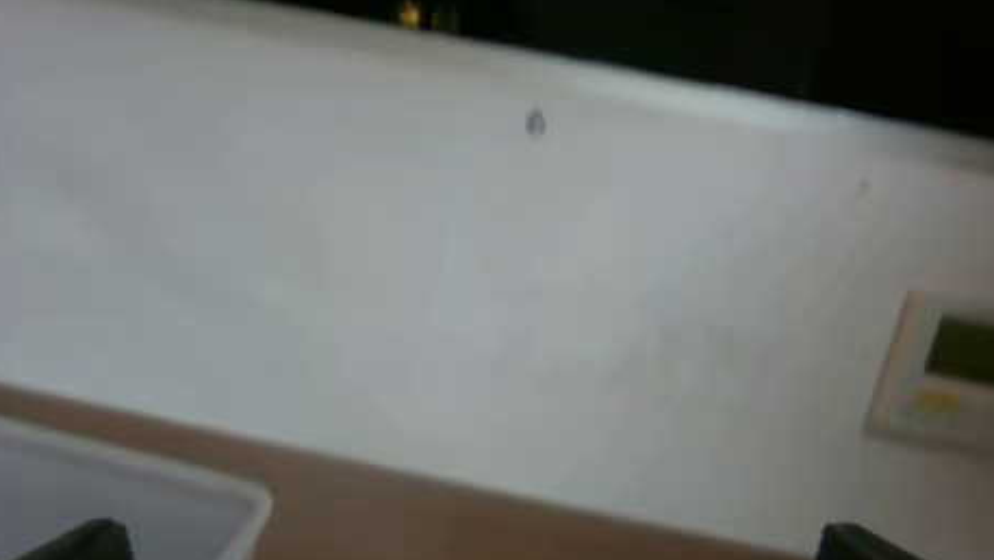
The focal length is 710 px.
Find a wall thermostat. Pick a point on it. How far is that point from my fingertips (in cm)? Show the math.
Where the fingertips would meet: pixel (465, 555), depth ≈ 9.5 cm
Wall thermostat: pixel (973, 350), depth ≈ 59.3 cm
Ahead = object depth − fingertip depth = 59.3 − 9.5 = 49.8 cm
Right of the fingertips ≈ 43.1 cm
Down from the fingertips ≈ 1.1 cm
Total distance = √(ahead² + right² + down²) = √(49.8² + 43.1² + 1.1²) = 65.9 cm
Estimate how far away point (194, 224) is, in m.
0.644
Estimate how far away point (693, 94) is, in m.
0.581
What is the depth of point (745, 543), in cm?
65.7
